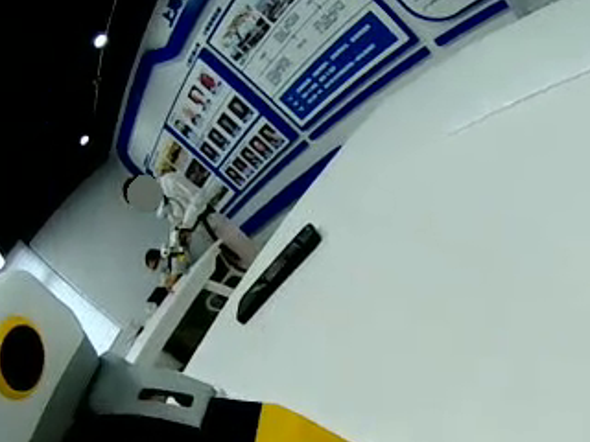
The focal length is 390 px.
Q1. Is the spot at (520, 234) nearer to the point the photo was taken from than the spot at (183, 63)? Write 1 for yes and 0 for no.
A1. 1

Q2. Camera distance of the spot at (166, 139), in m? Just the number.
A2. 3.68

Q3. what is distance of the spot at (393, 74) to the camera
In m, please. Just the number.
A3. 2.24

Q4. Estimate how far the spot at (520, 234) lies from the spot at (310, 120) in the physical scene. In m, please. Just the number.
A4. 2.70

